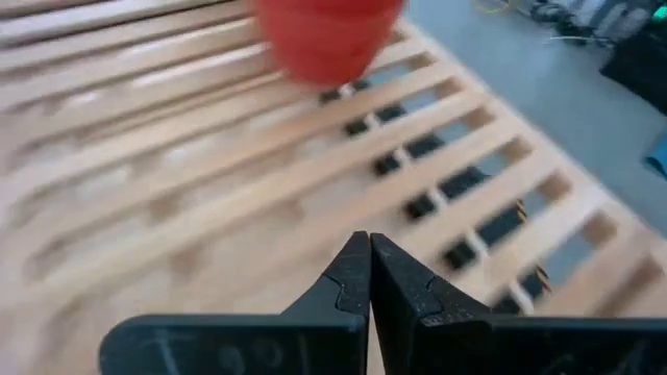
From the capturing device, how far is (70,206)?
141 mm

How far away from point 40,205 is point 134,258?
0.048 m

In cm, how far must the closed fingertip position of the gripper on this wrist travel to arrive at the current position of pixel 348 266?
3.2

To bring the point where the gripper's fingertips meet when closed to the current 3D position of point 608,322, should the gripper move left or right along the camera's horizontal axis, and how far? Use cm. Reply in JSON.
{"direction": "right", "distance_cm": 1.8}

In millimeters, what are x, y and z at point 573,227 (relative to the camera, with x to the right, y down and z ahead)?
(124, 20, 177)

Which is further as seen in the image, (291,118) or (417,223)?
(291,118)

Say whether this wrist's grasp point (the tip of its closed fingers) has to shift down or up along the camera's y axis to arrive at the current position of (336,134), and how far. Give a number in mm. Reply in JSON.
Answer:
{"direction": "up", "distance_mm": 49}

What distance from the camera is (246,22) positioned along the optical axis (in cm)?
22.9

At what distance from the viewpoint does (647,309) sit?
0.519 feet

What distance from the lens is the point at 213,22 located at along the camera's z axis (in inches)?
8.76

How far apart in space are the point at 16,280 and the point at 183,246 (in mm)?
57

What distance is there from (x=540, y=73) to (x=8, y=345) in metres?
2.127

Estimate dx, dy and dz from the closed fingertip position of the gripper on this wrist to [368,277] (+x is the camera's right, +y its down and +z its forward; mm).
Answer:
(-4, 1, -36)

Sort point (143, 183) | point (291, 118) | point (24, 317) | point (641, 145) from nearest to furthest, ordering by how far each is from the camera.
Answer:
point (24, 317), point (143, 183), point (291, 118), point (641, 145)

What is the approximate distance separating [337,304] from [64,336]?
0.110 meters

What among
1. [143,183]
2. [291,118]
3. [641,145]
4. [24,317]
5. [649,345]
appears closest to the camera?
[649,345]

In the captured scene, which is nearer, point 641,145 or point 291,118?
point 291,118

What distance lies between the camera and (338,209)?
160 millimetres

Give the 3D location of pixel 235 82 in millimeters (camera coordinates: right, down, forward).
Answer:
(-59, -62, 195)

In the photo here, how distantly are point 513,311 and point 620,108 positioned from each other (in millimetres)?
2062

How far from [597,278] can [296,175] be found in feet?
0.510

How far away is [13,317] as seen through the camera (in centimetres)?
11.5

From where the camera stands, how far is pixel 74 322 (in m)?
0.117

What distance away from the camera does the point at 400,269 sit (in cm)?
7.7

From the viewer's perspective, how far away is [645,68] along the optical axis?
63.12 inches

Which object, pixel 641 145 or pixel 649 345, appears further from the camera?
pixel 641 145

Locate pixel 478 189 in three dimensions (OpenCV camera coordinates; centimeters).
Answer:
(7.6, 0.0, 18.1)
